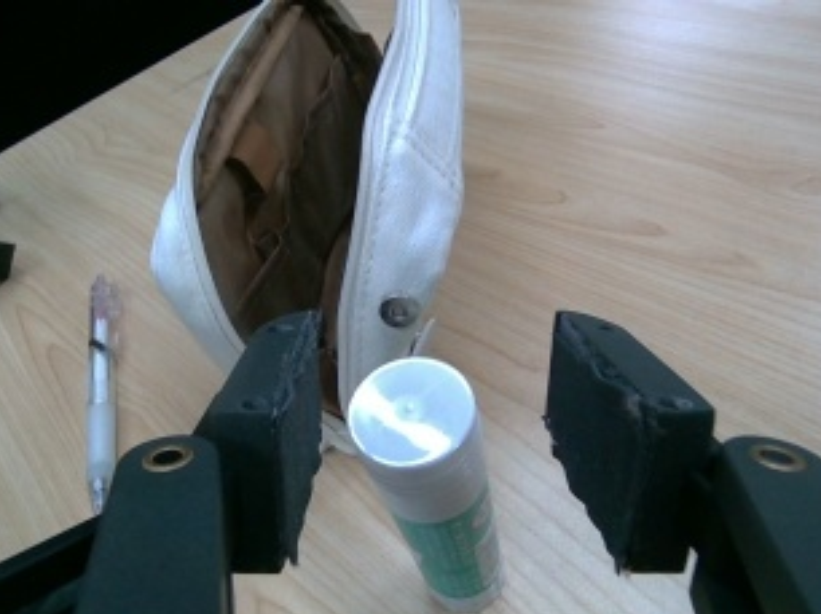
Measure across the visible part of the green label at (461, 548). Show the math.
Real span ≈ 2.0 cm
Opposite edges: (420, 562), (494, 538)
Span in the image = √((494 - 420)² + (562 - 538)²) = 78 px
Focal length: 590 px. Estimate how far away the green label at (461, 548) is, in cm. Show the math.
Depth = focal length · real span / span in the image = 590 · 2.0 / 78 = 15.1 cm
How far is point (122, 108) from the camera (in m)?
0.477
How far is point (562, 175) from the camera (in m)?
0.301
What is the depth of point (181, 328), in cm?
28.7
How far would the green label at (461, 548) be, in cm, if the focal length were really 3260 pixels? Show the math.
Depth = focal length · real span / span in the image = 3260 · 2.0 / 78 = 83.6 cm
